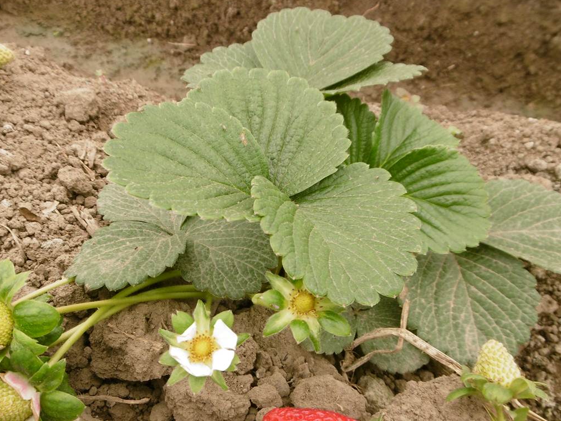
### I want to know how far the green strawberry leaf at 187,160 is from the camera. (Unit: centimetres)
24.4 centimetres

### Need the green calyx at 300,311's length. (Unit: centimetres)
3.6 centimetres

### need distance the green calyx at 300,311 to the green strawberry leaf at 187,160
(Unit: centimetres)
6.7 centimetres

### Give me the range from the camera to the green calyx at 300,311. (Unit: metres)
0.244 metres

